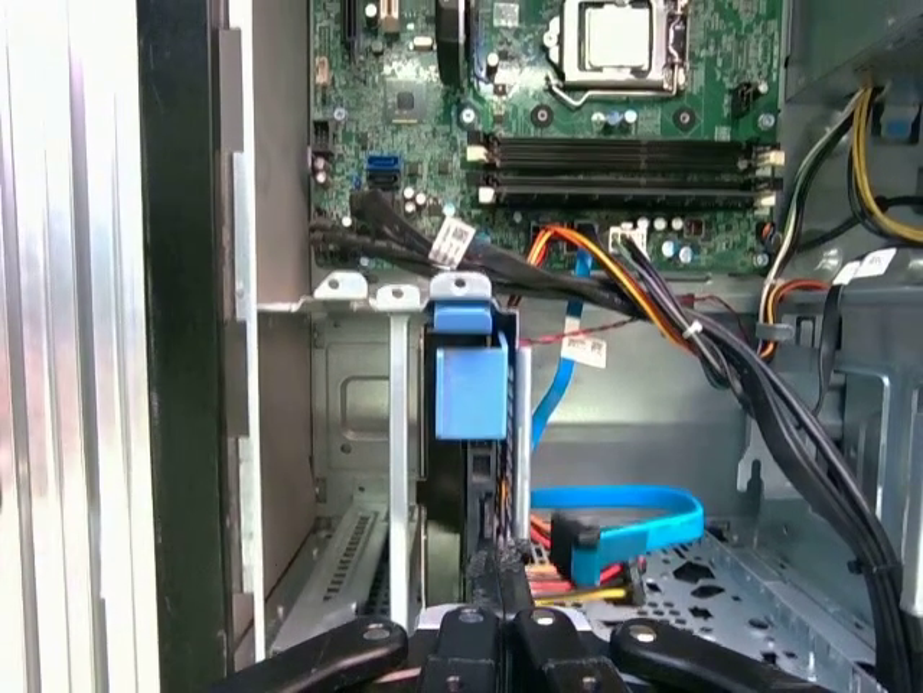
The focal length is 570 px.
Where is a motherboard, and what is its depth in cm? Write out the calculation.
Location: (610, 119)
Edge pixels: (312, 136), (775, 136)
Apparent size = 775 - 312 = 463 px
Actual size ≈ 24.0 cm
Distance = focal length · actual size / apparent size = 570 · 24.0 / 463 = 29.5 cm
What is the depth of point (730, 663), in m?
0.10
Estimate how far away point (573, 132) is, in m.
0.30
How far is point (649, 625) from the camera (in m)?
0.11
